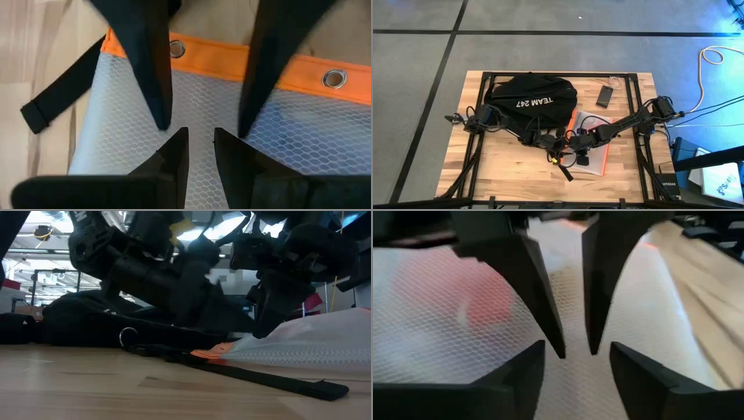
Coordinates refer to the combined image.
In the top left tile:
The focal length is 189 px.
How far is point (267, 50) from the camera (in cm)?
7.2
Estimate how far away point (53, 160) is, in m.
0.15
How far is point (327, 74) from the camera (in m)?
0.13
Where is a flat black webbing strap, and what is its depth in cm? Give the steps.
Location: (55, 96)
Edges: (27, 123), (97, 62)
Size in pixels = √((97 − 27)² + (123 − 62)²) = 93 px
True size ≈ 8.0 cm
Distance from the camera = focal length × true size ÷ size in pixels = 189 × 8.0 ÷ 93 = 16.3 cm
